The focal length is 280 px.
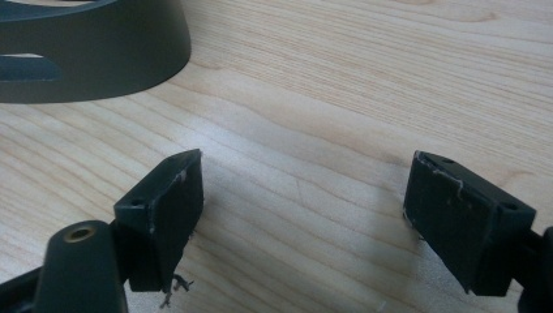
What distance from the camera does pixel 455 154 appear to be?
137 mm

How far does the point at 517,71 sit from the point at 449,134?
65 mm

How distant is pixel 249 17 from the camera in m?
0.184

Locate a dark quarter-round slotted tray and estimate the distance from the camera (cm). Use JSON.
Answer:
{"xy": [98, 59], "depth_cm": 13.3}

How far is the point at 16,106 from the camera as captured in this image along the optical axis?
15.5 centimetres

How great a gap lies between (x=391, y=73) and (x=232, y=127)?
9.5 centimetres

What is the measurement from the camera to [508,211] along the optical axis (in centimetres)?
6.0

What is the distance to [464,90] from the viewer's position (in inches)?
6.06

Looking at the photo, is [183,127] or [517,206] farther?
[183,127]

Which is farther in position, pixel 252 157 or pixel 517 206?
pixel 252 157

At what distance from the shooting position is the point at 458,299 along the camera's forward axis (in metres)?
0.109

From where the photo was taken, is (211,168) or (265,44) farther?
(265,44)

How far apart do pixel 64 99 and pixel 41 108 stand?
14 millimetres

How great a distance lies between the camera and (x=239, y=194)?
0.129m

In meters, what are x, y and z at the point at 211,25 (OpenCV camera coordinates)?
(-0.041, -0.084, 0.181)

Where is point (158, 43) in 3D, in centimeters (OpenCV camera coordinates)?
(-5.9, -5.7, 14.2)

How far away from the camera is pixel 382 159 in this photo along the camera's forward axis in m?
0.136
